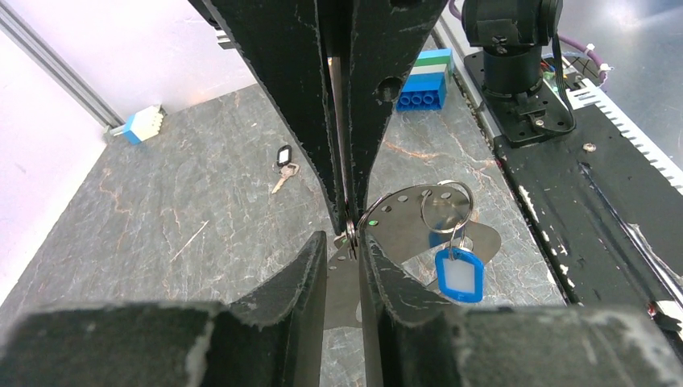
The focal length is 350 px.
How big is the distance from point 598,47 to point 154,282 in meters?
0.629

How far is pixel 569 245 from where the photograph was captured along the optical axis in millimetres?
295

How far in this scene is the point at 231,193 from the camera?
49.0cm

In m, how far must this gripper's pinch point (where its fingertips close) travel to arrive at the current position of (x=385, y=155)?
0.302

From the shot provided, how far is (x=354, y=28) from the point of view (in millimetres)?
78

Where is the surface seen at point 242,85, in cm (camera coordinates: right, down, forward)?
(-22.4, -23.4, 74.9)

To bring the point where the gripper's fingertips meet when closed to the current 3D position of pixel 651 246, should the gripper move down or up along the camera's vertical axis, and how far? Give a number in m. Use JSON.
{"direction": "down", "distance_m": 0.022}

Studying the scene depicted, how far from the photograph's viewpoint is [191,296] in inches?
15.51

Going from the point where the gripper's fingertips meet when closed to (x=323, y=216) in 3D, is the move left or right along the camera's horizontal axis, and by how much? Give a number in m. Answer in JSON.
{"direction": "left", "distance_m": 0.025}

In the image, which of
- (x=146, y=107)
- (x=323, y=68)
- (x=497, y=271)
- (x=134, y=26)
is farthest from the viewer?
(x=146, y=107)

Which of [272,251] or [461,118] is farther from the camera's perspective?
[461,118]

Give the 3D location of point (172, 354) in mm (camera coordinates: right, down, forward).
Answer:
(-15, 14, 31)

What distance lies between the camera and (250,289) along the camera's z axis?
37.4 centimetres

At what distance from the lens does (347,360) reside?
29.3 cm

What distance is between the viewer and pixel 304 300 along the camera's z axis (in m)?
0.081

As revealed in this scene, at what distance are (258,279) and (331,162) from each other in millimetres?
293

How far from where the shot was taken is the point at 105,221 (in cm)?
55.0

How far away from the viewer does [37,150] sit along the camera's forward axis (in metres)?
0.624

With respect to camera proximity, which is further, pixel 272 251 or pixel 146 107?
pixel 146 107

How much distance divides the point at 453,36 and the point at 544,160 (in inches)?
12.31

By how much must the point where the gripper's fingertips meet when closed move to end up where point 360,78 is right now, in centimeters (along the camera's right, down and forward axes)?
(0.6, -5.0, -5.5)

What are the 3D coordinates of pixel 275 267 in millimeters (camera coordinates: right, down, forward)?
(-79, 79, 381)

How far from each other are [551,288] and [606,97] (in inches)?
9.58

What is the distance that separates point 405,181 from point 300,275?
31.6 centimetres

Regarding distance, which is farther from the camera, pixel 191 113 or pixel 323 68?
pixel 191 113

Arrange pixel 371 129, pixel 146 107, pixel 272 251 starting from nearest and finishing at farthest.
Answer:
pixel 371 129 → pixel 272 251 → pixel 146 107

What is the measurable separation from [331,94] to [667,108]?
412 mm
